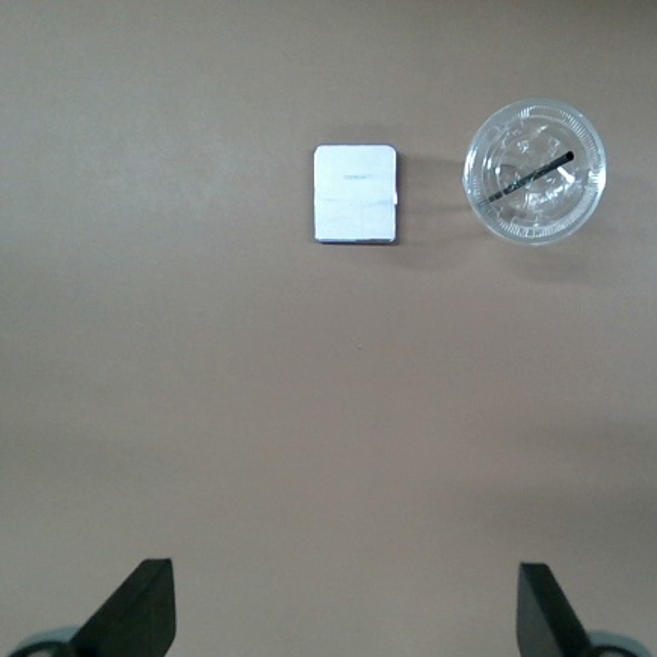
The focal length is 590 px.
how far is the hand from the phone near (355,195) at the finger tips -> 43 cm.
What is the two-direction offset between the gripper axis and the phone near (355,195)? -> Left: 2 cm, up: 17 cm.
